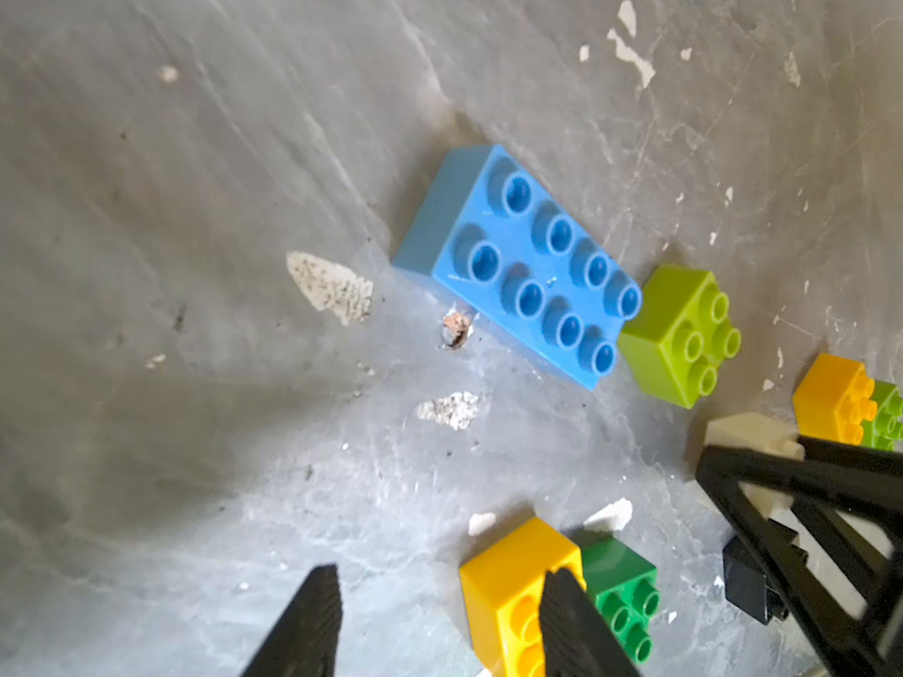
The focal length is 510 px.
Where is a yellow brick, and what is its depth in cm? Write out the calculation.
Position in the image: (832, 395)
Opposite edges: (796, 389), (876, 409)
Size in the image = √((876 - 796)² + (409 - 389)²) = 82 px
Physical size ≈ 3.9 cm
Distance from the camera = focal length · physical size / size in the image = 510 · 3.9 / 82 = 24.3 cm
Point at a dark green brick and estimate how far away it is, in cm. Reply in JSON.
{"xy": [619, 573], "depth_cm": 17.0}
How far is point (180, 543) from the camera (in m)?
0.107
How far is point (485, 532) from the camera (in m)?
0.155
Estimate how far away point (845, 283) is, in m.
0.266
